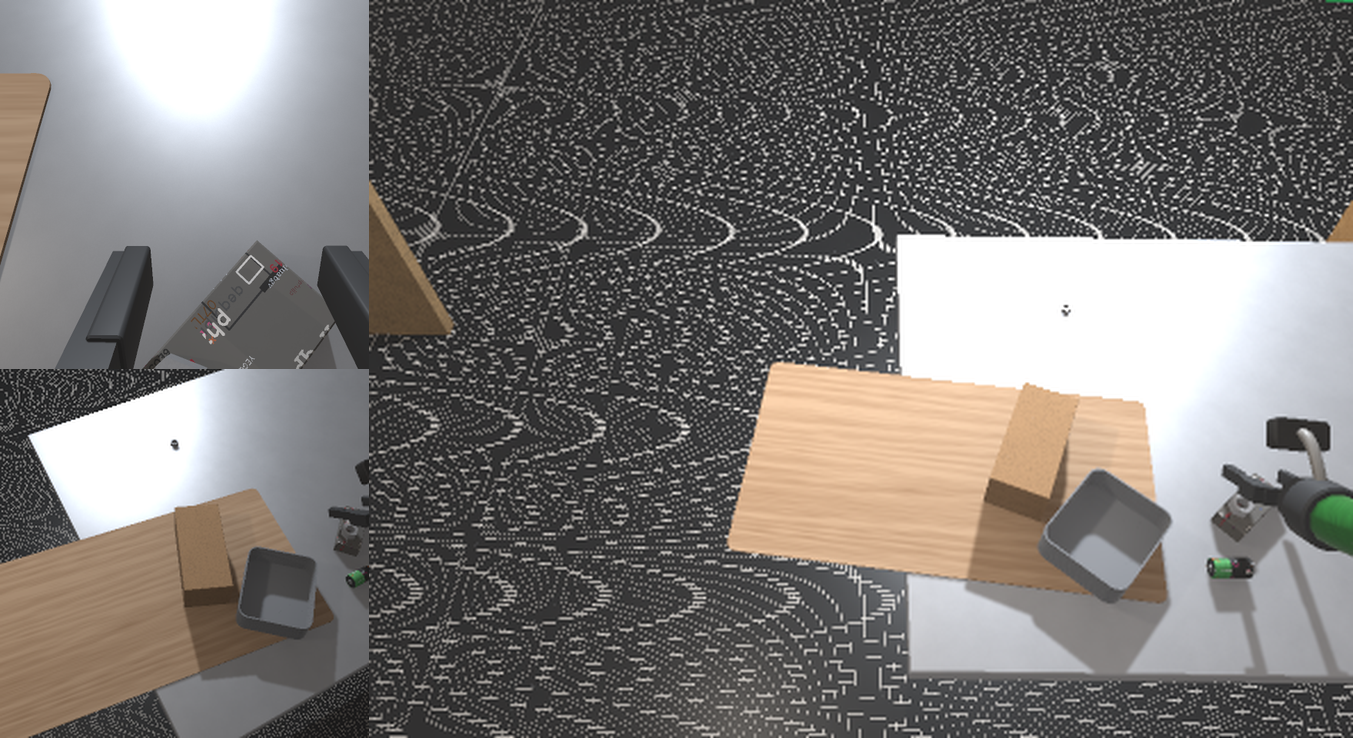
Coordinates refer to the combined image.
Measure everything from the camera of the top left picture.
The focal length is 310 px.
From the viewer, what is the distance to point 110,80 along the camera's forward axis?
216 mm

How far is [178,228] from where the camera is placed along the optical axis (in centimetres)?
16.8

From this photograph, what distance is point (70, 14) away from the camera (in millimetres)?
247

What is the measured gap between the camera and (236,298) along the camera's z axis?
0.417 ft

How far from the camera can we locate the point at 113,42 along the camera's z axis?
230 mm

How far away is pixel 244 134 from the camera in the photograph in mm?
188

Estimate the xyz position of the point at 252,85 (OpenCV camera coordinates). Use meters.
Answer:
(0.044, -0.065, 0.203)

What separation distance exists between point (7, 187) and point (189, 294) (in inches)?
4.80

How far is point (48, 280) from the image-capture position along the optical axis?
0.538ft

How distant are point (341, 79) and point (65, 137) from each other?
0.18 metres

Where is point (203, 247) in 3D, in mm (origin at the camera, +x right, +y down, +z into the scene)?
(10, 33, 163)

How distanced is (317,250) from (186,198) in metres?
0.07

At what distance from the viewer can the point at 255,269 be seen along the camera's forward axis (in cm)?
13.1

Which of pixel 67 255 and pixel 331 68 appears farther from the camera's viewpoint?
pixel 331 68

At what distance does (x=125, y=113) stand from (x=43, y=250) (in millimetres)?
95

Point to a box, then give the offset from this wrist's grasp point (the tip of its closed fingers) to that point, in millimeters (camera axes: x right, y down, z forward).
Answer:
[253, 319], offset (9, 24, 9)
